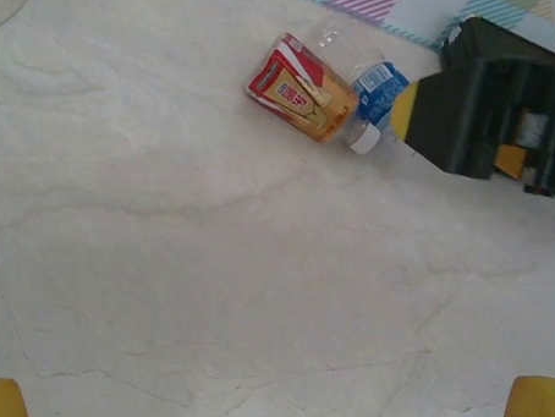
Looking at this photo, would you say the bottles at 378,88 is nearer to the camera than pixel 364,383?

No.

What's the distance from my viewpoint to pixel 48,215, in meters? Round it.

0.33 m.

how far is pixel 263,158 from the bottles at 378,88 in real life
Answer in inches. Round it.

5 in.

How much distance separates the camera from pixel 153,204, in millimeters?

365 mm.

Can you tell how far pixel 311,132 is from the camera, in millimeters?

460 mm.

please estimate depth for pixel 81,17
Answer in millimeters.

432 mm.

